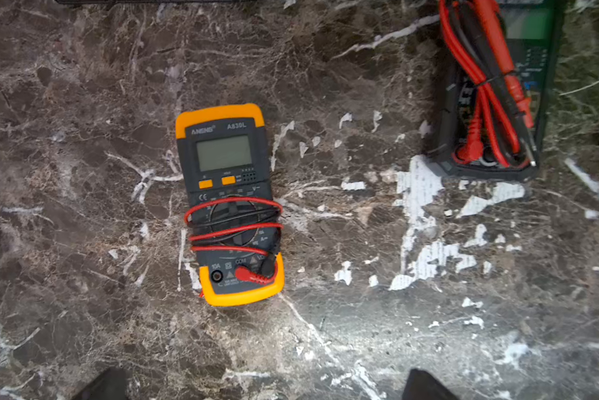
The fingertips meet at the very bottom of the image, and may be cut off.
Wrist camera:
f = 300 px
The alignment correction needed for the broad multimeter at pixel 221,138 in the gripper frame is 3.1 centimetres to the left and 3.7 centimetres up.
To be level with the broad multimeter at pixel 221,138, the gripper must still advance 16.2 centimetres.
